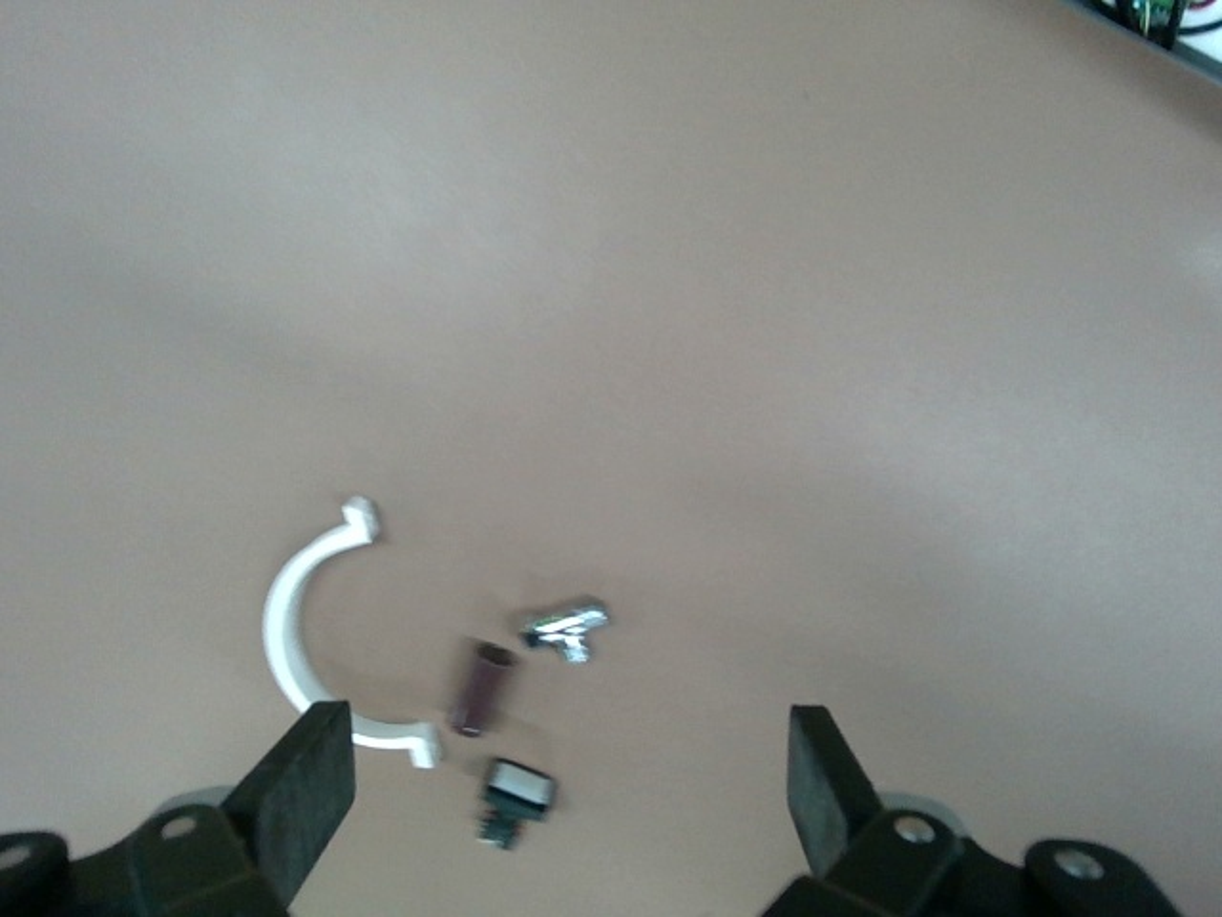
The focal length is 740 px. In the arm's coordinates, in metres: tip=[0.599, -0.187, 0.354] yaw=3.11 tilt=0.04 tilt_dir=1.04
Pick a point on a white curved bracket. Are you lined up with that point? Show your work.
White curved bracket: at (298, 682)
Where the gripper would land: (612, 493)
Error right in the image ~ -0.229 m
Error up in the image ~ -0.134 m
Image right, in the arm's axes = (cos(yaw), sin(yaw)) = (cos(3.11), sin(3.11)) = (-1.000, 0.032)
Image up, in the arm's axes = (-sin(yaw), cos(yaw)) = (-0.032, -1.000)
Move = error right * image right + error up * image up = -0.229 * (-1.000, 0.032) + (-0.134) * (-0.032, -1.000) = (0.233, 0.127) m
New position = tip + move = (0.599, -0.187) + (0.233, 0.127) = (0.832, -0.060) m
Distance to move = sqrt(0.233**2 + 0.127**2) = 0.265 m
Lined up (within 0.02 m)? 0.265 >= 0.02, so no
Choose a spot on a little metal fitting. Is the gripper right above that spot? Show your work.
Little metal fitting: at (562, 629)
Where the gripper would land: (612, 493)
Error right in the image ~ -0.036 m
Error up in the image ~ -0.092 m
Image right, in the arm's axes = (cos(yaw), sin(yaw)) = (cos(3.11), sin(3.11)) = (-1.000, 0.032)
Image up, in the arm's axes = (-sin(yaw), cos(yaw)) = (-0.032, -1.000)
Move = error right * image right + error up * image up = -0.036 * (-1.000, 0.032) + (-0.092) * (-0.032, -1.000) = (0.039, 0.091) m
New position = tip + move = (0.599, -0.187) + (0.039, 0.091) = (0.638, -0.096) m
Distance to move = sqrt(0.039**2 + 0.091**2) = 0.099 m
Lined up (within 0.02 m)? 0.099 >= 0.02, so no
